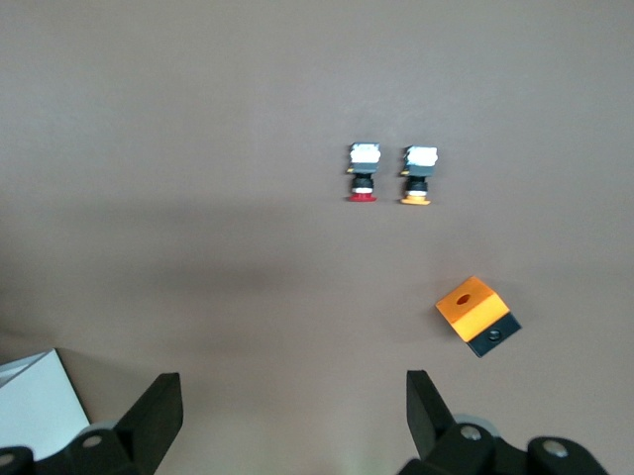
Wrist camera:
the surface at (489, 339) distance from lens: 0.505 meters.
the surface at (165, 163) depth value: 0.529 meters.
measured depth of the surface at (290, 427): 0.621 meters.
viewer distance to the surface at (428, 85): 0.507 meters.
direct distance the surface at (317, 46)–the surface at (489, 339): 0.448 meters.
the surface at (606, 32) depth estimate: 0.494 meters.
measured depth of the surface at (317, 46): 0.497 meters.
